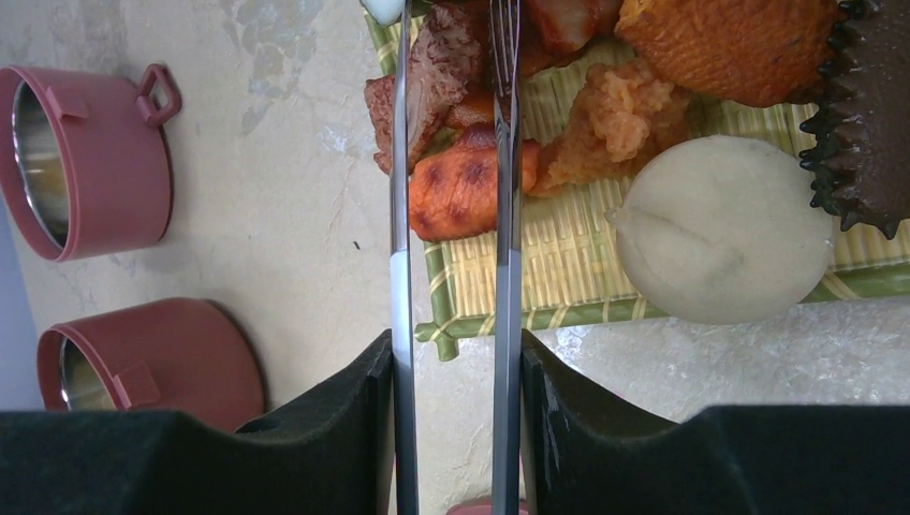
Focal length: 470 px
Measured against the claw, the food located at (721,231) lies right.
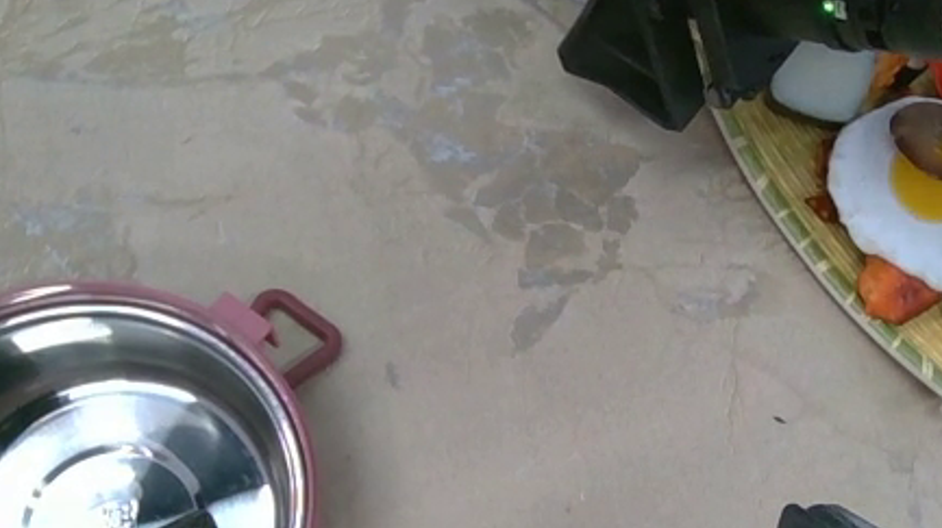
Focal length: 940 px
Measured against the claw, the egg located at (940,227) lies right.
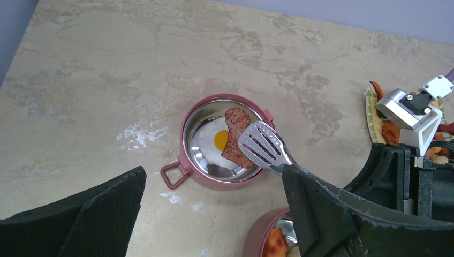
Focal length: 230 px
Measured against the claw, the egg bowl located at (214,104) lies left.
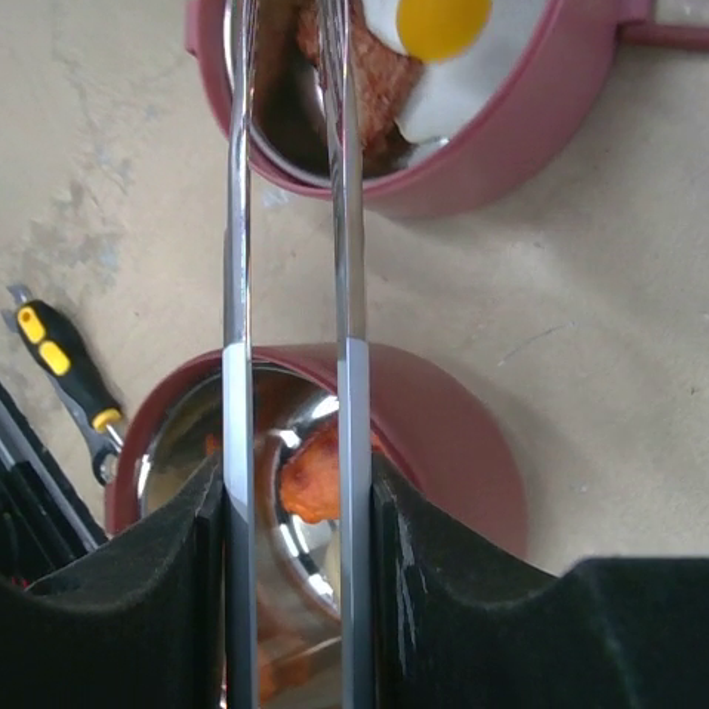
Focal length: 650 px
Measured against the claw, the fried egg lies right.
